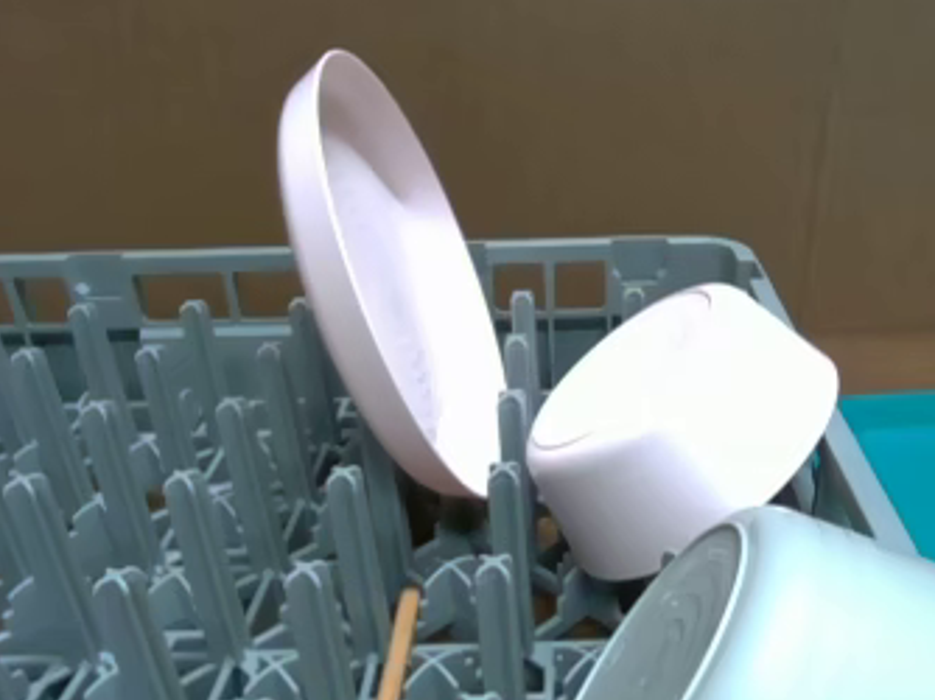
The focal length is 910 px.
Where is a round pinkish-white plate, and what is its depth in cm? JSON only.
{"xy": [393, 292], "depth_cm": 39.7}
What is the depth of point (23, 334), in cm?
48.2
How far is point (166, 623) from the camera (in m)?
0.33
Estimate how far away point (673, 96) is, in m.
0.54
